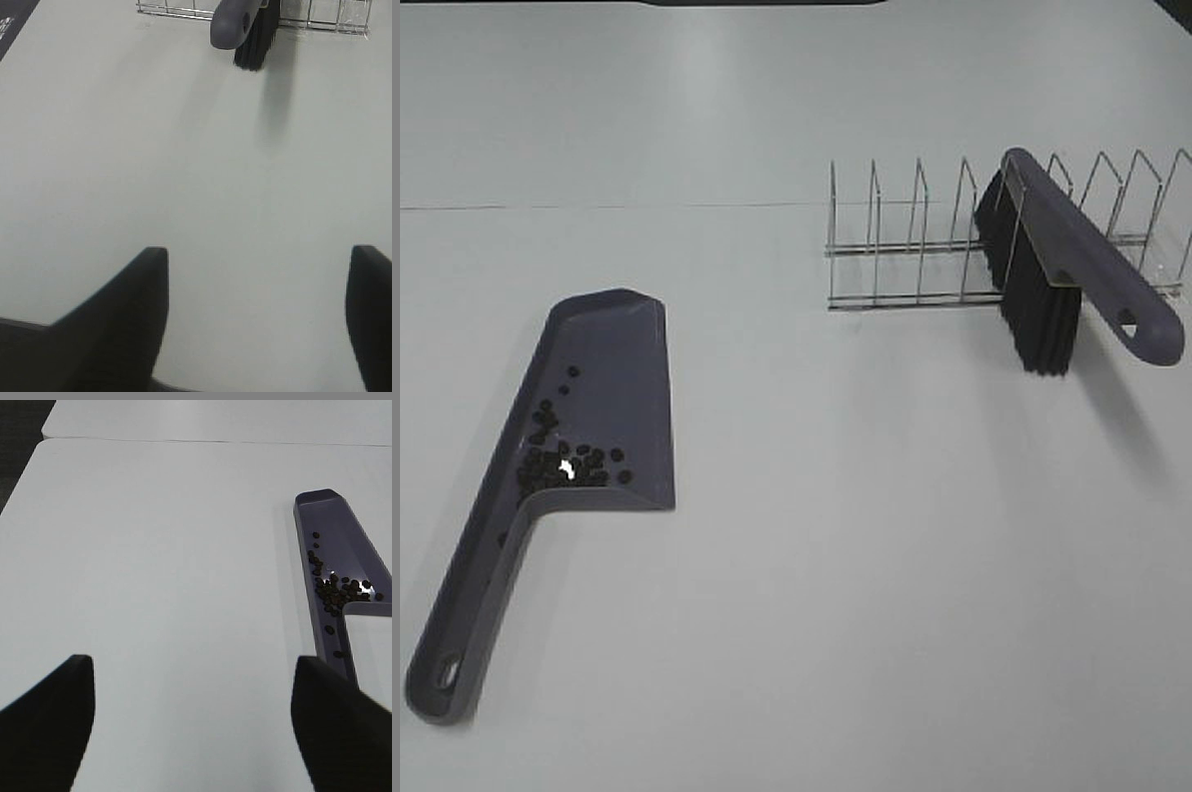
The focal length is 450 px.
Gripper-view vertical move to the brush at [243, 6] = up
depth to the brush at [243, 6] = 363 mm
